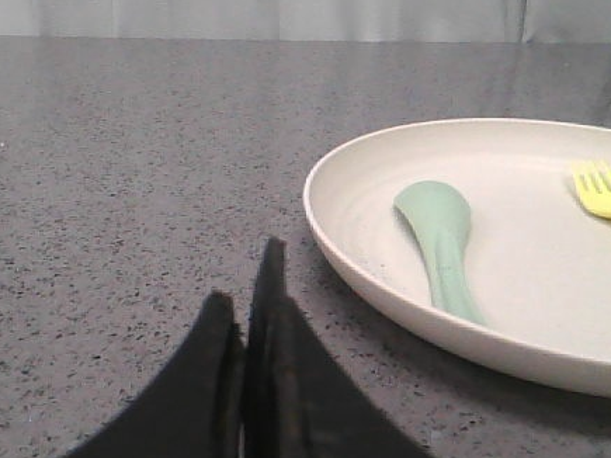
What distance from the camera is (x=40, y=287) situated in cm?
29.0

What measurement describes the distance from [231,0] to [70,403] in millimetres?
596

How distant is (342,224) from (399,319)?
8.6 centimetres

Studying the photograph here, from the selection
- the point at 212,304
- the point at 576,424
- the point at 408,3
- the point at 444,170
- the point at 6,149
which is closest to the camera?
the point at 212,304

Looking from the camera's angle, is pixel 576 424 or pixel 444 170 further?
pixel 444 170

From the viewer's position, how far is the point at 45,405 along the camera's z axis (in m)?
0.227

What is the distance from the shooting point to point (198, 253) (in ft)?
1.050

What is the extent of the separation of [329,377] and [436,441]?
0.461ft

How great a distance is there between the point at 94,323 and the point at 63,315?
0.015 m

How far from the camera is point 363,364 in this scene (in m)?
0.253

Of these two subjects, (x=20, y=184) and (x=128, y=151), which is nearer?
(x=20, y=184)

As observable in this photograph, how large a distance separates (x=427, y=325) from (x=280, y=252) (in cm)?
12.2

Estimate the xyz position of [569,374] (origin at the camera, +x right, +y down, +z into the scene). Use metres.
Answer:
(0.081, 0.044, 0.223)

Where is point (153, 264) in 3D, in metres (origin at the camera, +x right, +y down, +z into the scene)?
(-0.069, 0.016, 0.309)

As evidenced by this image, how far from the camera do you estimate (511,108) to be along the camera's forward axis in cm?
54.1

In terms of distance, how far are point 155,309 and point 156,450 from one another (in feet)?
0.694

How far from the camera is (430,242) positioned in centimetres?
31.4

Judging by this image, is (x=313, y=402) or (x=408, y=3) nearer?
(x=313, y=402)

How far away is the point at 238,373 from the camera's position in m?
0.108

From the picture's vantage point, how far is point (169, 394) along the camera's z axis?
0.086 metres

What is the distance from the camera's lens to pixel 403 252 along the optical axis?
0.323 meters

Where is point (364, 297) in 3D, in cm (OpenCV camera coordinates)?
(2.2, 2.6, 26.8)

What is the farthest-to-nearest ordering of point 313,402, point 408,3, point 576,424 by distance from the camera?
point 408,3
point 576,424
point 313,402
